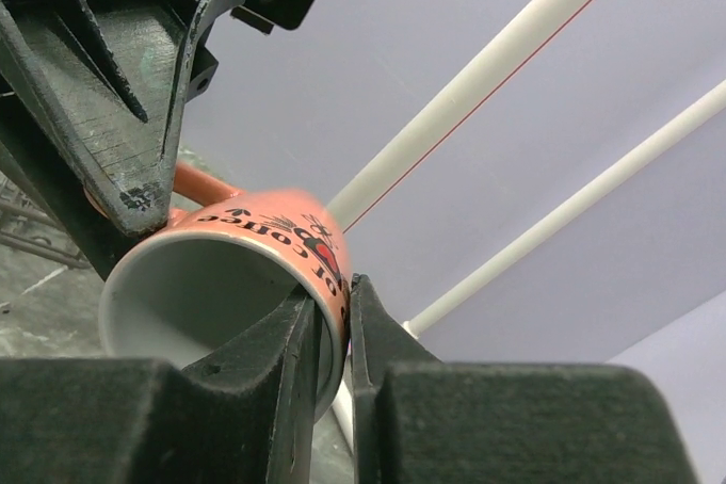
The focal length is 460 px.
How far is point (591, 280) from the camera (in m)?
0.670
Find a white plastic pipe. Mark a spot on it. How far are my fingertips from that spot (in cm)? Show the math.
Where the fingertips would meet: at (334, 284), depth ≈ 14.9 cm
White plastic pipe: at (505, 58), depth ≈ 27.2 cm
Ahead = object depth - fingertip depth = 27.2 - 14.9 = 12.3 cm
Right of the fingertips ≈ 9.6 cm
Down from the fingertips ≈ -11.8 cm
Straight-line distance = √(ahead² + right² + down²) = √(12.3² + 9.6² + (-11.8)²) = 19.6 cm
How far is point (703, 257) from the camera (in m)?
0.626
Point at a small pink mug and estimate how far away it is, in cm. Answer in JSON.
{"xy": [198, 281], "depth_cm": 14.5}
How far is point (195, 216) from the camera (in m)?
0.125
